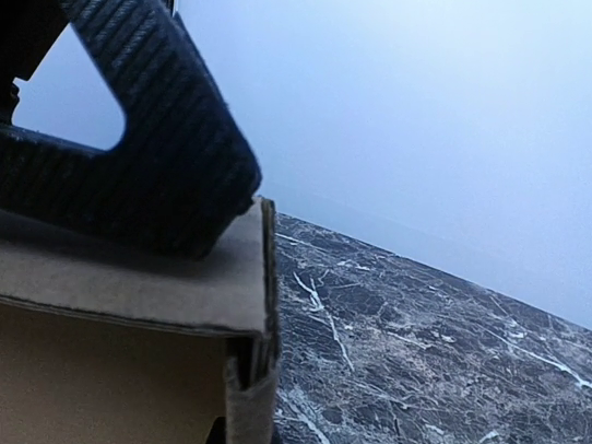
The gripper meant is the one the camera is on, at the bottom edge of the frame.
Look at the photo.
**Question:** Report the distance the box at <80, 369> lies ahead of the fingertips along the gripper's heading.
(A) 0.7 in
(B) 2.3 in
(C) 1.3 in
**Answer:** C

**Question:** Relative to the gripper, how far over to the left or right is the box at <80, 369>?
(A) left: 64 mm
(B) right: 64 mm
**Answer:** A

